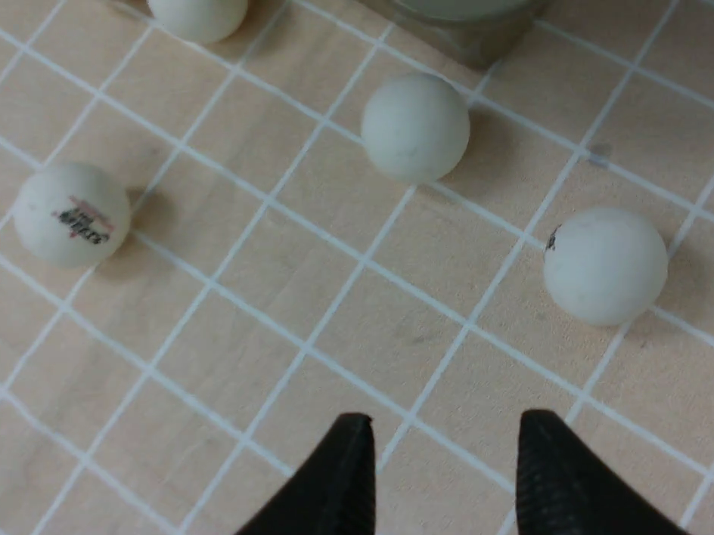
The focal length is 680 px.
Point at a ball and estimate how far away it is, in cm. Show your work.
Location: (606, 255)
Edges: (544, 267), (667, 267)
Apparent size = 667 − 544 = 123 px
Physical size ≈ 3.9 cm
Depth = focal length × physical size ÷ apparent size = 680 × 3.9 ÷ 123 = 21.6 cm
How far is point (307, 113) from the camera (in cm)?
28.3
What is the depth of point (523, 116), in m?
0.27
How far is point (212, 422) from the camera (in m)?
0.26
